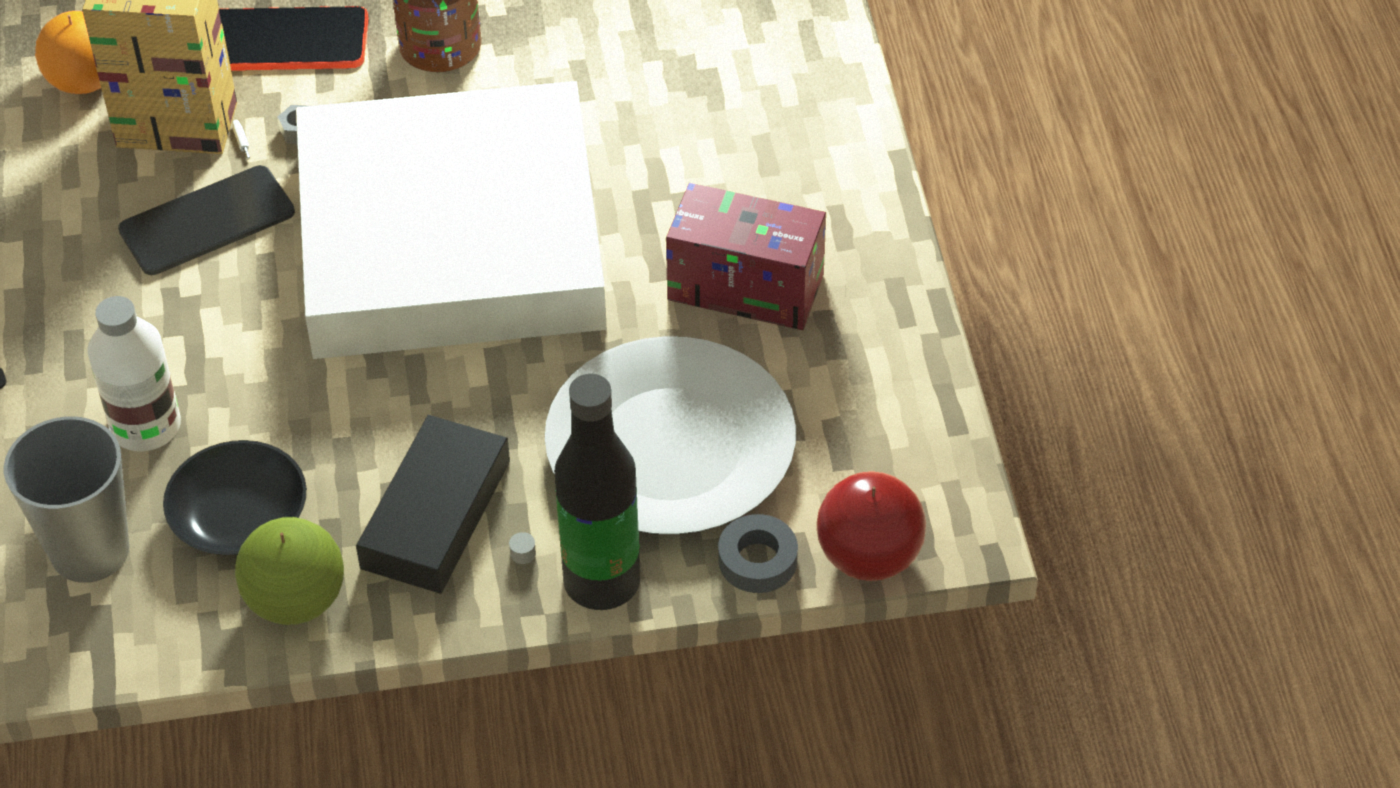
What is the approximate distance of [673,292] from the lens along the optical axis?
2.259 m

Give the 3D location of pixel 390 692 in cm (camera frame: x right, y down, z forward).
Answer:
(-31.7, 30.6, 276.6)

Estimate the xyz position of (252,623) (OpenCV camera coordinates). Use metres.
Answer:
(-0.342, 0.176, 2.067)

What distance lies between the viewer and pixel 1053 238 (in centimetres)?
315.3

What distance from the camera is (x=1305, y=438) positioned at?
2964mm

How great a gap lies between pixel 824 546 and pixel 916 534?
0.071 metres

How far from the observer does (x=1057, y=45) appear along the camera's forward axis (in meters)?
3.357

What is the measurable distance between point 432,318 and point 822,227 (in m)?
0.329

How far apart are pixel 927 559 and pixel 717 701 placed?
700 mm

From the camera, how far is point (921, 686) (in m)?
2.765

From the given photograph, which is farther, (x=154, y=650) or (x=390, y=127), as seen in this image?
(x=390, y=127)

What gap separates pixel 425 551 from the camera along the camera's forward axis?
2068mm

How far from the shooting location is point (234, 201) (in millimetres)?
2334

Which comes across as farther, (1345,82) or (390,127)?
(1345,82)

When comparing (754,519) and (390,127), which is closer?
(754,519)

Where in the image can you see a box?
(433, 504)

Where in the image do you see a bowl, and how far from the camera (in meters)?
(232, 494), 2.140 meters

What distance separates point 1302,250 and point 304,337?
136.6 centimetres

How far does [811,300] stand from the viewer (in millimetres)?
2253
